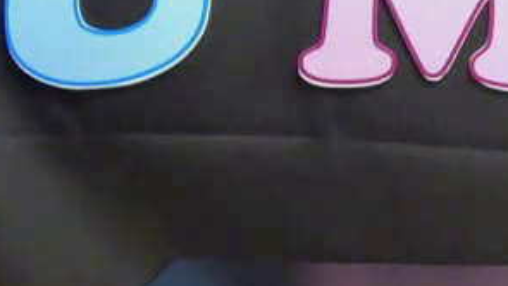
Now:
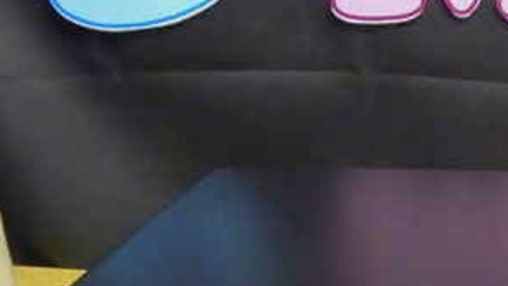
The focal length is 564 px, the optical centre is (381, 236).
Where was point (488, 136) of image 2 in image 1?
[457, 202]
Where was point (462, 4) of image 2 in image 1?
[433, 66]
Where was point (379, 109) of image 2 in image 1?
[346, 174]
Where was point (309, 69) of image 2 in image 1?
[275, 134]
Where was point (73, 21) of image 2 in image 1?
[33, 77]
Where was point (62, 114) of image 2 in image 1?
[23, 172]
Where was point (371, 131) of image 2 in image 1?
[337, 197]
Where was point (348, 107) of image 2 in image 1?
[314, 173]
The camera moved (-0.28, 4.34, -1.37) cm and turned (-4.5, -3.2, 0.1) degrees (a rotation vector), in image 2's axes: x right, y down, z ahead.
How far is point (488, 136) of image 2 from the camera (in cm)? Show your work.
In image 1: (457, 202)
Lens distortion: too large to triangulate
Estimated depth: about 71.7 cm
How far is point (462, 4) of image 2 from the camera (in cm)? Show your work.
In image 1: (433, 66)
Lens distortion: too large to triangulate
Estimated depth: about 64.7 cm
